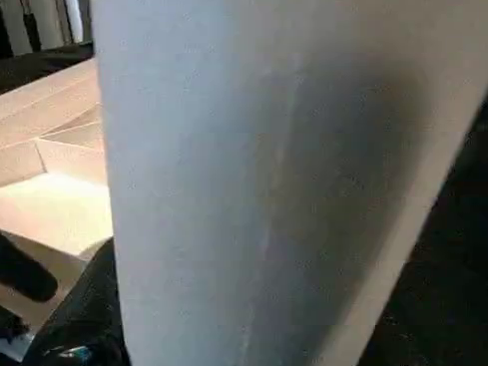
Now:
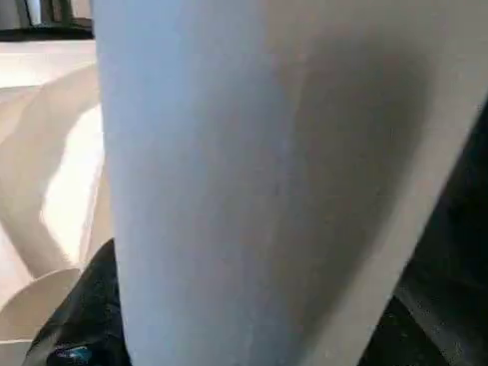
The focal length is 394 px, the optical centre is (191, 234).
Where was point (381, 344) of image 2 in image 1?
on the gripper
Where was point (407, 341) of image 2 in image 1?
on the gripper
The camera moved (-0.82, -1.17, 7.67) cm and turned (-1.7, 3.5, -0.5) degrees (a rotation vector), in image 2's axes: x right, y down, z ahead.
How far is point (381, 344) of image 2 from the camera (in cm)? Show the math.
In image 1: it moves with the camera, so can't triangulate
Estimated depth ≈ 7.3 cm
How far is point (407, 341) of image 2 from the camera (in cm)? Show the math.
In image 1: it moves with the camera, so can't triangulate
Estimated depth ≈ 7.3 cm
